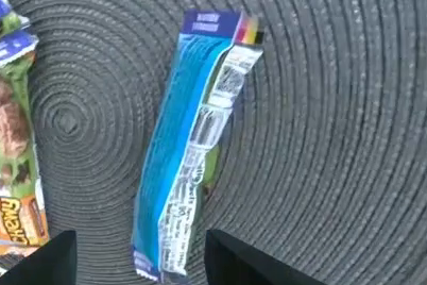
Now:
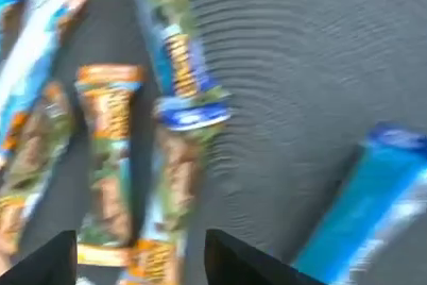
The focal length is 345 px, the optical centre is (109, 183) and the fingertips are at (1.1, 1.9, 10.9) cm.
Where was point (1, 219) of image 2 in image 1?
out of view
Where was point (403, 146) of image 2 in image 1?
[210, 29]
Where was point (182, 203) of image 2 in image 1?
[14, 152]
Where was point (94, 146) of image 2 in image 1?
out of view
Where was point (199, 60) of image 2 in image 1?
out of view
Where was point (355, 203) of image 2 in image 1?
[173, 107]
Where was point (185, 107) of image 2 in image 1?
out of view
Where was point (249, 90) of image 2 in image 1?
[56, 10]
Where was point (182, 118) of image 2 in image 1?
out of view
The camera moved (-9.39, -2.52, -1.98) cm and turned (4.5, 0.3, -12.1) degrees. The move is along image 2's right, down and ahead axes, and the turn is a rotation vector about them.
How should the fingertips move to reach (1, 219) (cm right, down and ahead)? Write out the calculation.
Match in image 1: out of view, so can't triangulate
Depth ≈ 26.6 cm
Right of the camera = (x − centre x) × depth ÷ focal length = (1 − 109) × 26.6 ÷ 345 = -8.3 cm
Down from the camera = (y − centre y) × depth ÷ focal length = (219 − 183) × 26.6 ÷ 345 = 2.8 cm
From the fingertips = (right, down, depth) − fingertips = (-8.3, 2.8, 26.6) − (1.1, 1.9, 10.9) = (-9.4, 0.9, 15.7) cm
Would the fingertips close on that exact spot? no
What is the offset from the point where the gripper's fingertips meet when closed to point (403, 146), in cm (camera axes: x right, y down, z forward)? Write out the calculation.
Match in image 1: (210, 29)
Lens distortion: small
Without the rotation = (210, 29) rotated by (-4.5, -0.3, 12.1) degrees = (232, 84)
Parallax in x = 232 − 403 = -171 px
Pixels from centre = 232 − 109 = 123 px
Depth = (focal length × move right − pixels from centre × move ahead) ÷ parallax = (345 × (-9.39) − 123 × (-1.98)) ÷ (-171) = (-3239.55 − (-243.54)) ÷ (-171) = -2996.01 ÷ (-171) = 17.5 cm
Right of the camera ≈ 15.1 cm
Down from the camera ≈ -1.9 cm
From the fingertips = (right, down, depth) − fingertips = (15.1, -1.9, 17.5) − (1.1, 1.9, 10.9) = (14.0, -3.8, 6.6) cm
Would the fingertips close on that exact spot? no
